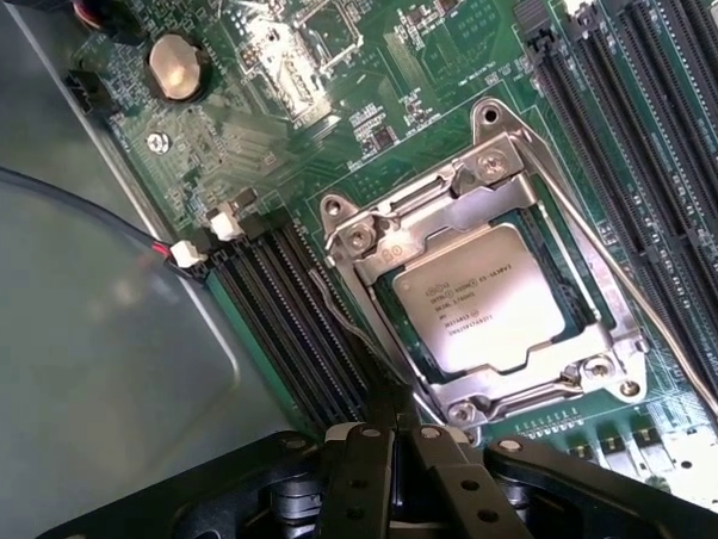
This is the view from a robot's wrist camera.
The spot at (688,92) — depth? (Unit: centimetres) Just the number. 11.9
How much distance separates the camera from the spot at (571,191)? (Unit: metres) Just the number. 0.134
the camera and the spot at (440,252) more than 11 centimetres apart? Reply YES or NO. YES
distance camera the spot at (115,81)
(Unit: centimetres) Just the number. 16.9
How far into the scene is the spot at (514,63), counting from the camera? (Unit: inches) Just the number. 5.1
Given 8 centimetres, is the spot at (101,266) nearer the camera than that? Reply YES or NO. NO
